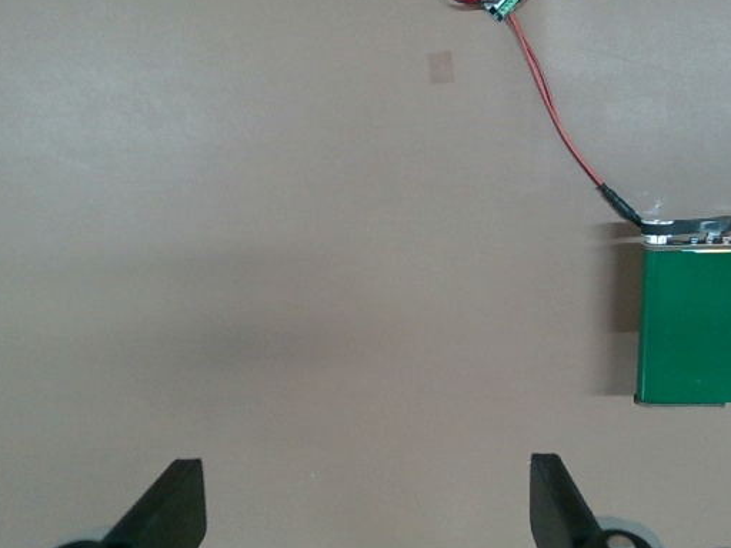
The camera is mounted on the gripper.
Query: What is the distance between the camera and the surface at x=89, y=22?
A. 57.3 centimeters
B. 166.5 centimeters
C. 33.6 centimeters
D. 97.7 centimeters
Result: A.
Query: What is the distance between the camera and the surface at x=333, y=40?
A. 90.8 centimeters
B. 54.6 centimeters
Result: B.
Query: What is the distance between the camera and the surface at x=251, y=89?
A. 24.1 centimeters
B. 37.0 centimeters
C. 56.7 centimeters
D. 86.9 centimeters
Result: C.
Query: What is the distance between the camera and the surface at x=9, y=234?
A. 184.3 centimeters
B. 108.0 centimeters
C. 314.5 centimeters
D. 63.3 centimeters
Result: D.
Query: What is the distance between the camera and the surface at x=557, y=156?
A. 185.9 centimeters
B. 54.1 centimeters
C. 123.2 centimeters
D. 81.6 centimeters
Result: B.
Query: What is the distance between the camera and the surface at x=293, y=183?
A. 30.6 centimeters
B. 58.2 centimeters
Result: B.
